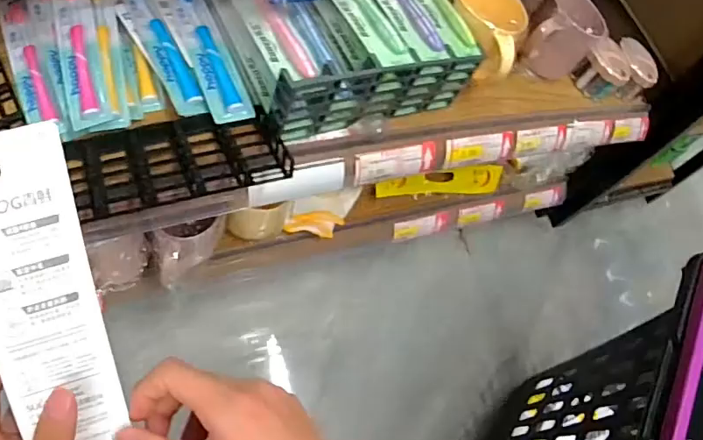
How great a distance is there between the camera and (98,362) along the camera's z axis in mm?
263

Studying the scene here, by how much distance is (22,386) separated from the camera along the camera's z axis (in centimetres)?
23.9

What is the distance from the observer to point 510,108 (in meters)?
0.655

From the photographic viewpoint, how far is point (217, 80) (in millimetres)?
495

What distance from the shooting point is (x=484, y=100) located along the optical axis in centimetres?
64.3

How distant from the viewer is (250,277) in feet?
2.717

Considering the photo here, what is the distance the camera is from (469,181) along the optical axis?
874mm

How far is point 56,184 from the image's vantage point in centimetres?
24.7

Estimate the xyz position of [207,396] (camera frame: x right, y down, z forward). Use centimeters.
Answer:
(-7.0, 8.8, 25.3)

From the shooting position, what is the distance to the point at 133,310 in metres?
0.760

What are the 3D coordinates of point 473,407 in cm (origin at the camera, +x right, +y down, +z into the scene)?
(22.3, 30.8, 87.8)
